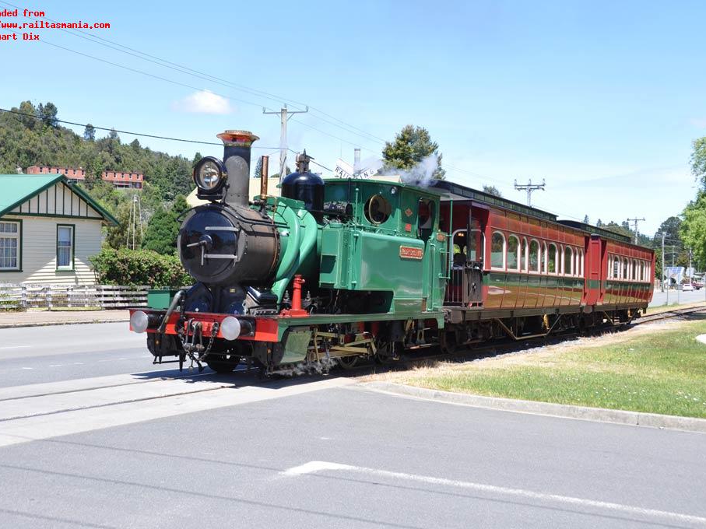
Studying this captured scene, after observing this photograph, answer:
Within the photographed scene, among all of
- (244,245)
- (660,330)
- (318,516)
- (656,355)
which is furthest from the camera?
(660,330)

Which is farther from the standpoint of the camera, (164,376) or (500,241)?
(500,241)

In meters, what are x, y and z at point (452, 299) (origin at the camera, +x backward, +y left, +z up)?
(-15.61, -1.94, -0.69)

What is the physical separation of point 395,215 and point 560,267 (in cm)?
957

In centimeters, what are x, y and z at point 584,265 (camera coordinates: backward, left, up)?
(-2346, -679, -3)

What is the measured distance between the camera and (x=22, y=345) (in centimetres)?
1637

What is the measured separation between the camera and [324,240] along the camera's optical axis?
11.7 meters

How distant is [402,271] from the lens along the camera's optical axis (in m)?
12.9

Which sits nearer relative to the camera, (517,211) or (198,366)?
(198,366)

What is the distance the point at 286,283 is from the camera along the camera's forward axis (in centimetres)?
1142

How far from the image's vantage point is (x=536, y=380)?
1185 cm

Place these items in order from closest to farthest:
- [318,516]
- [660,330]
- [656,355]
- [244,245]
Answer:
[318,516], [244,245], [656,355], [660,330]

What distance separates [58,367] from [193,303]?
2826mm

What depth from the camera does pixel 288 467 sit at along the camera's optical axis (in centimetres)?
651

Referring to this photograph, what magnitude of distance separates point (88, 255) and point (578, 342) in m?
19.4

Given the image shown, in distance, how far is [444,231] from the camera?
50.9ft

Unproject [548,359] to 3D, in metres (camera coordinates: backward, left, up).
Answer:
(-16.37, -3.99, -1.93)

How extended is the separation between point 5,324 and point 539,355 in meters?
13.9

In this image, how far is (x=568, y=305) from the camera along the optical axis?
21.8m

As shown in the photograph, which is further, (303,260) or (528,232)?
(528,232)

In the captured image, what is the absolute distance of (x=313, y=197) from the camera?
12.1 m

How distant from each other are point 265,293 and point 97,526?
626 cm

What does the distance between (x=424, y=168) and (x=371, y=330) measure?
4497mm
